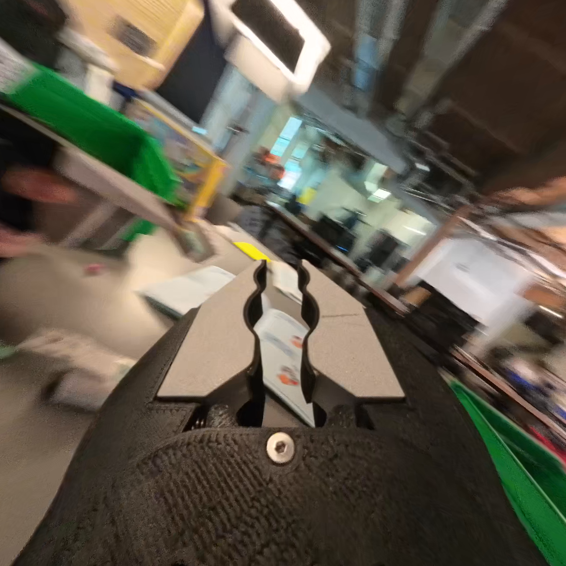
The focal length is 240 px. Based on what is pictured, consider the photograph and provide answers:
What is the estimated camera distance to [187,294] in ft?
0.922

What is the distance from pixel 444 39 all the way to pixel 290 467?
11.466ft

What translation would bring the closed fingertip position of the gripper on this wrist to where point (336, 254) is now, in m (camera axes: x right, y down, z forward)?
(0.540, -0.278, 2.255)

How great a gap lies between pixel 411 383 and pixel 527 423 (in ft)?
12.510

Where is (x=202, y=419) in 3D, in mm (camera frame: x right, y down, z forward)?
(-21, 36, 63)

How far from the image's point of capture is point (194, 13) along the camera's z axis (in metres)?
0.458

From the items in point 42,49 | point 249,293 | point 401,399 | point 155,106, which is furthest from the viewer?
point 155,106

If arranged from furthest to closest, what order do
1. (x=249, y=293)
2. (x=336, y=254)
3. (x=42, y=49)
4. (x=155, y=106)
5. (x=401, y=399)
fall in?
(x=155, y=106)
(x=336, y=254)
(x=42, y=49)
(x=249, y=293)
(x=401, y=399)

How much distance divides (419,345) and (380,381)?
2255mm

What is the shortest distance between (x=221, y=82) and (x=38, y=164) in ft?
8.027

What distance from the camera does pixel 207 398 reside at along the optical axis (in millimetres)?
64

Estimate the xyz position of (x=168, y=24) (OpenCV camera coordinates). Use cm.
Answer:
(-21.8, -49.3, 45.3)

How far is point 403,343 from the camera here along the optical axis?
0.261 feet

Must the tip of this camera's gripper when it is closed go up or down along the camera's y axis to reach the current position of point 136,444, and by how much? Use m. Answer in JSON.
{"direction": "down", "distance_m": 0.051}

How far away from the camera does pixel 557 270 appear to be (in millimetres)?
4448

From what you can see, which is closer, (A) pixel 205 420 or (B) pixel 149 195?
(A) pixel 205 420

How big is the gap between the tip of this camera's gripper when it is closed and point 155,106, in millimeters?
4288

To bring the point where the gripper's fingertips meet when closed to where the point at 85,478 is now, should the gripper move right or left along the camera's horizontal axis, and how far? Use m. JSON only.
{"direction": "left", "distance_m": 0.041}

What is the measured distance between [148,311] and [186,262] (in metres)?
0.141

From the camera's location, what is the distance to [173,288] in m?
0.279

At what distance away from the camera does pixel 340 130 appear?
4.623 m

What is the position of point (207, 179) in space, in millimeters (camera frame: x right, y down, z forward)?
(-150, -206, 472)

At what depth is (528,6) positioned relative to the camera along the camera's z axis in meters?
1.985

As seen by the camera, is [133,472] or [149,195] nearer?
[133,472]

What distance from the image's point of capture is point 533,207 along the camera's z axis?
129.02 inches

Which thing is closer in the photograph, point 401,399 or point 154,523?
point 154,523

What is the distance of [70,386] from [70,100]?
19.13 inches
